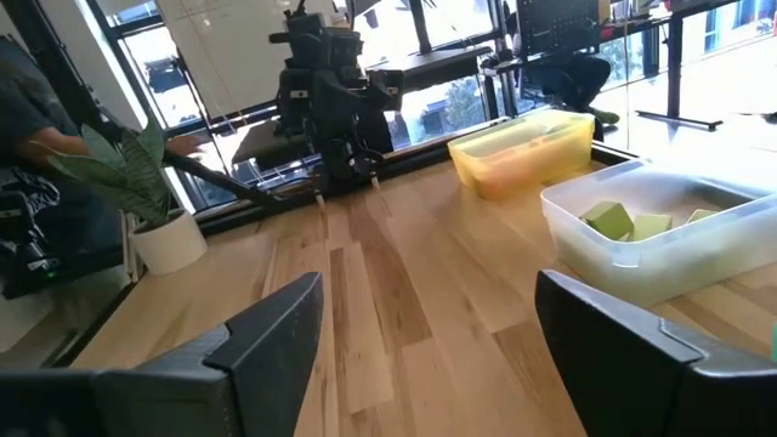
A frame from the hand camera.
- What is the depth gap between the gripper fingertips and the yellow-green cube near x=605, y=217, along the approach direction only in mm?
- 250 mm.
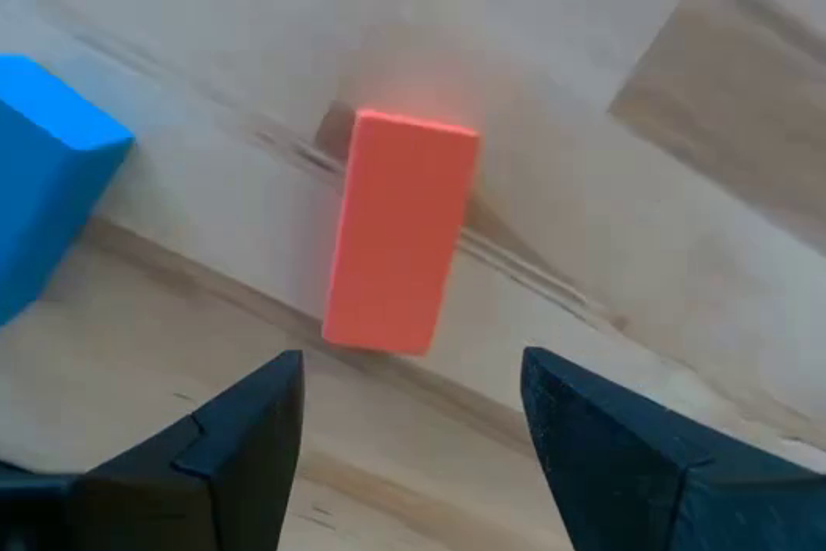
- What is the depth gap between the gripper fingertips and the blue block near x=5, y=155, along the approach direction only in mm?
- 7 mm.
